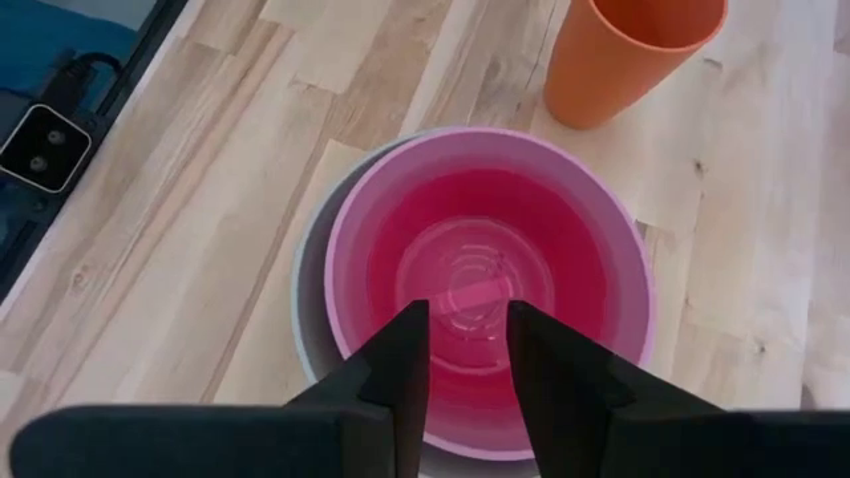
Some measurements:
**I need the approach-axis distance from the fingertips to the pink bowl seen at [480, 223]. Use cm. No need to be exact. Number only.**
15

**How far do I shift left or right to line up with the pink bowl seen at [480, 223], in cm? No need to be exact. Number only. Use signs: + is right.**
2

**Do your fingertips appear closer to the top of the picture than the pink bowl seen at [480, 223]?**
no

